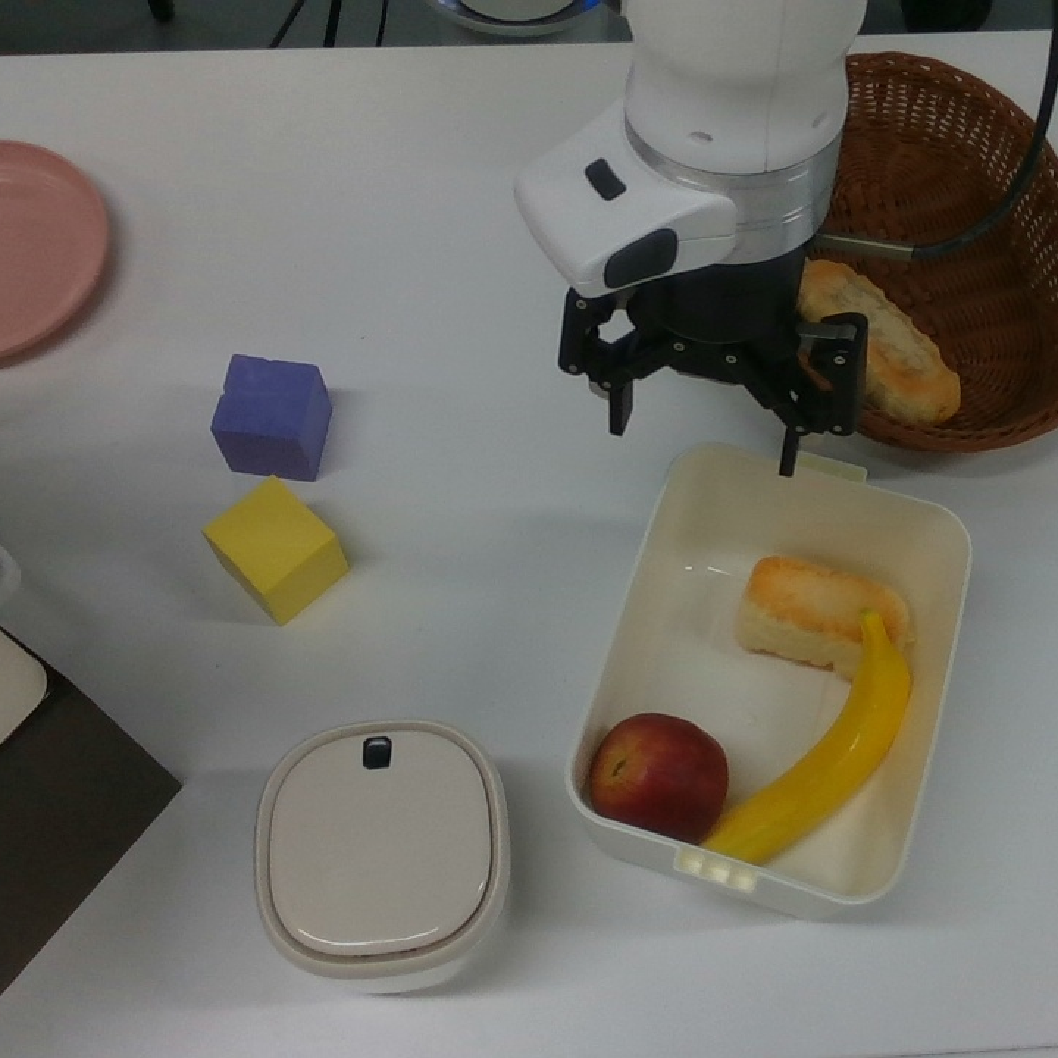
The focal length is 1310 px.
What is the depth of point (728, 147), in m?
0.484
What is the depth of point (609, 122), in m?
0.525
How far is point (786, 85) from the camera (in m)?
0.464
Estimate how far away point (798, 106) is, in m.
0.477
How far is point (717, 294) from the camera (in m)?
0.554
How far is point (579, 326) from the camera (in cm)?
63.4
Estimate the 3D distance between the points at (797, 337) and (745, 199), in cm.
11.6
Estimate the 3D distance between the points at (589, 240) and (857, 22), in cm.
12.4
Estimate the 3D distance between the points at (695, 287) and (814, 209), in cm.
6.0
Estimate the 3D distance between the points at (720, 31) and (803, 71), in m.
0.035
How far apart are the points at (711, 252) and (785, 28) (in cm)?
10.0
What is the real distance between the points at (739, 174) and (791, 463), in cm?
21.6
